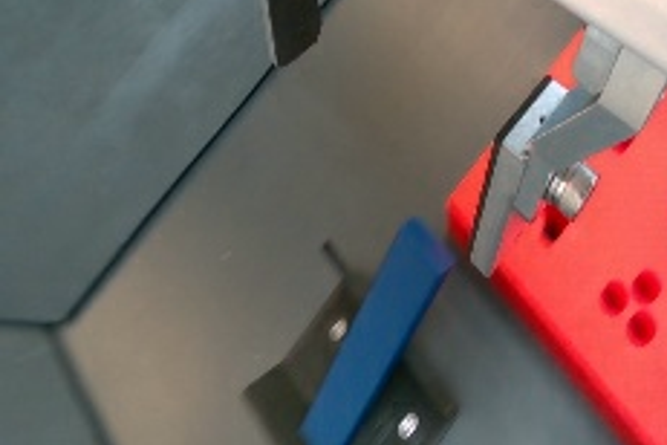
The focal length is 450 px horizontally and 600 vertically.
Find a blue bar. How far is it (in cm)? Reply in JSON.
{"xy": [417, 264], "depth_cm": 26.0}
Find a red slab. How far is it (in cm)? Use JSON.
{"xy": [636, 299], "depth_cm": 29.2}
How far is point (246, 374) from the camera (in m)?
0.374
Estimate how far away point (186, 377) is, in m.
0.383
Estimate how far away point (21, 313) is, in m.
0.403
